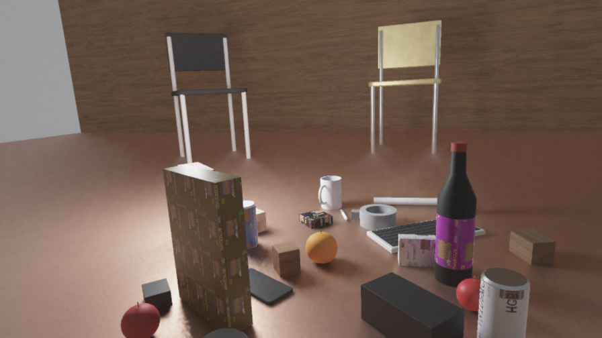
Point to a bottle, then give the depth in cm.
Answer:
[455, 222], 72.6 cm

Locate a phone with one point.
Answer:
[267, 288]

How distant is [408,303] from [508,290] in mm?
149

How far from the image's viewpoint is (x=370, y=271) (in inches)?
32.82

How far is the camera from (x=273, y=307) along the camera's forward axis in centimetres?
71.2

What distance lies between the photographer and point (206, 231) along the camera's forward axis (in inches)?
24.41

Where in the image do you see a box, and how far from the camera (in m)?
(157, 294), 0.717 m

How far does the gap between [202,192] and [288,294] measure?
300 millimetres

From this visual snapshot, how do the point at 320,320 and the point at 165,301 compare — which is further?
the point at 165,301

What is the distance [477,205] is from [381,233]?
46.6cm

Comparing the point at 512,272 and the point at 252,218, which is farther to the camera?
the point at 252,218

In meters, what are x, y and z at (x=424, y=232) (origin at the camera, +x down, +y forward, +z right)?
(0.177, 1.003, 0.344)

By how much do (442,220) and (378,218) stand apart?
12.87 inches

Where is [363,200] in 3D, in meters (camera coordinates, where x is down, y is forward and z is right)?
(0.121, 1.368, 0.237)

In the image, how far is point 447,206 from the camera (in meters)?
0.729

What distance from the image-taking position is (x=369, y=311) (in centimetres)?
63.9

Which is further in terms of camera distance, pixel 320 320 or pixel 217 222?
pixel 320 320

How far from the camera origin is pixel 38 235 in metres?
1.167

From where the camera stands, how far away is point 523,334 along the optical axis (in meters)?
0.545

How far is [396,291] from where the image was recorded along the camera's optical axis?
2.044 feet
